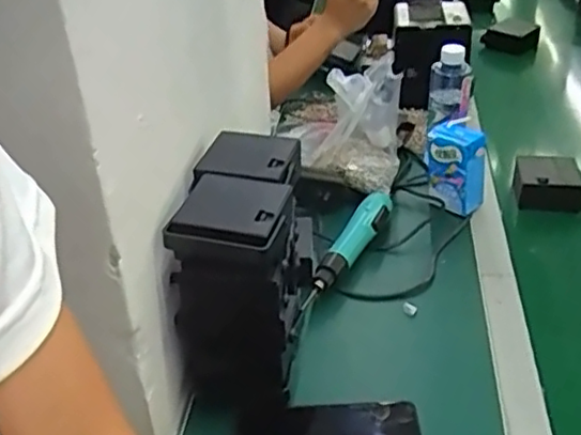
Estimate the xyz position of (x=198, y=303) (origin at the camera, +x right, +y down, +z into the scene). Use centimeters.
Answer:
(-8.9, 8.2, 68.1)

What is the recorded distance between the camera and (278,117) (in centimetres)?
125.1

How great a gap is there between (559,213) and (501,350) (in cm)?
33.1

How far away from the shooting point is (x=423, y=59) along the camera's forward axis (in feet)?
3.99

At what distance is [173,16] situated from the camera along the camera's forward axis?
2.101 ft

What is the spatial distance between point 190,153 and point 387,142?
0.39 metres

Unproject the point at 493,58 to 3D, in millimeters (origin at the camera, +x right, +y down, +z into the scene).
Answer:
(477, -374, 1663)

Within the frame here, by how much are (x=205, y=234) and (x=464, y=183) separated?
1.534 ft

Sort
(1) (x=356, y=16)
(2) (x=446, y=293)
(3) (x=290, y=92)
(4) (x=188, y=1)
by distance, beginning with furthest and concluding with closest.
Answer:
(3) (x=290, y=92), (1) (x=356, y=16), (2) (x=446, y=293), (4) (x=188, y=1)

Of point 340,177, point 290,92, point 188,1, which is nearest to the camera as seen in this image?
point 188,1

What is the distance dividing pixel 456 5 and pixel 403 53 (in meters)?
0.12

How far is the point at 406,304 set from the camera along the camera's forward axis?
79.9cm

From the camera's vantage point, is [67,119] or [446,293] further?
[446,293]

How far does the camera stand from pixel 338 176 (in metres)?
0.97

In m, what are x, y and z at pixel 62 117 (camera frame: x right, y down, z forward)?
(-0.143, -0.063, 0.448)

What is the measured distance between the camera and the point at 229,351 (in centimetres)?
67.6

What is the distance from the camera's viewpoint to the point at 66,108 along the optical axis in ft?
1.46

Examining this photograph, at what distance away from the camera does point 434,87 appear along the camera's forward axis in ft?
3.42

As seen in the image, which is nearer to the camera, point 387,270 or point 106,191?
point 106,191

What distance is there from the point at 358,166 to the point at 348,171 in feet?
0.05

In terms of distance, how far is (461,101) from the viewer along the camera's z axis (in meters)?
1.02

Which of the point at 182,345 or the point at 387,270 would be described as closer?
the point at 182,345

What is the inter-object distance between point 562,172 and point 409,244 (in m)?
0.27
